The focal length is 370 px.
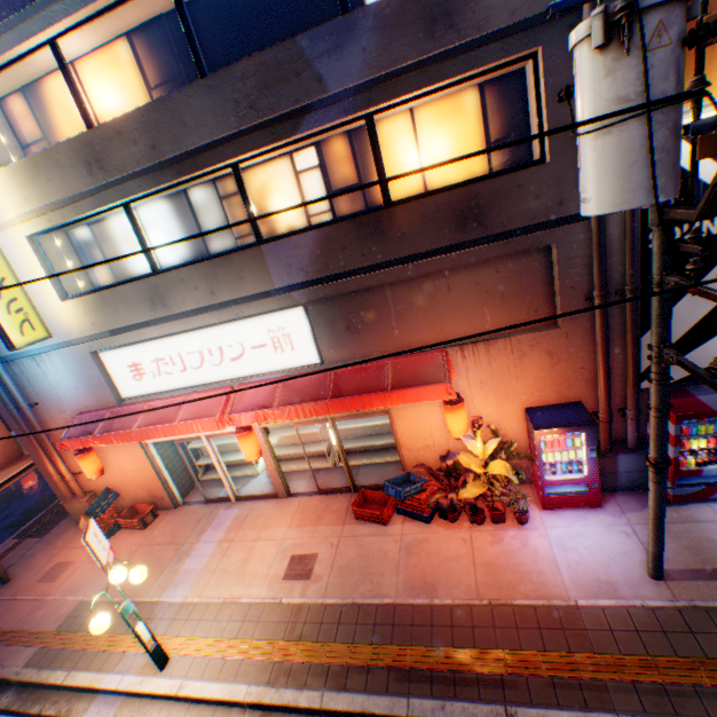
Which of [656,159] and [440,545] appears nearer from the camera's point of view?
[656,159]

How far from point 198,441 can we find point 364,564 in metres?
7.33

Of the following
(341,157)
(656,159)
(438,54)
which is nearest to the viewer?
(656,159)

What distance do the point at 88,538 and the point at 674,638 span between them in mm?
11331

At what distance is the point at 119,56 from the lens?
7.70m

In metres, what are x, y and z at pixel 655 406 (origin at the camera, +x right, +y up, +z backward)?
(4.06, -0.65, -5.02)

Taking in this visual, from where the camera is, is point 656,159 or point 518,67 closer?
point 656,159

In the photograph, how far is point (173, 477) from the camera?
11.6 m

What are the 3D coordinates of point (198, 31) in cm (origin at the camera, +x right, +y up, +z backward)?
(-318, 651, -730)

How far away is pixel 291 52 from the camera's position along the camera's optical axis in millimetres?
6265

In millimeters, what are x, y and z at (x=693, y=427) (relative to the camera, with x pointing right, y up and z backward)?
(6163, -1276, -6776)

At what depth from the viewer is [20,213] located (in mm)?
8409

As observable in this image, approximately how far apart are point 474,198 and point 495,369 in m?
3.42

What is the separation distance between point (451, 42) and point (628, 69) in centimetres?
388

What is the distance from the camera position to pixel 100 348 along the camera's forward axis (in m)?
9.52

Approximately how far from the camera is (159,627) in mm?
7717

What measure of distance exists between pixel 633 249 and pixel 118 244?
1132 centimetres

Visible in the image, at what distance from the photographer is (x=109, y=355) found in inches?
388

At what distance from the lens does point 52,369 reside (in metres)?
10.1

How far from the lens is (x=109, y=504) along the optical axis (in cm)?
1109

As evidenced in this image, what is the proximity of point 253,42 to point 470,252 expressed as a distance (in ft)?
19.4

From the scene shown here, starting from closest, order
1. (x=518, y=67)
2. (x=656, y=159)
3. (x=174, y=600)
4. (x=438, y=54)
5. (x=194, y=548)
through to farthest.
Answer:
(x=656, y=159)
(x=438, y=54)
(x=518, y=67)
(x=174, y=600)
(x=194, y=548)

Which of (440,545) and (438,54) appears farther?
(440,545)
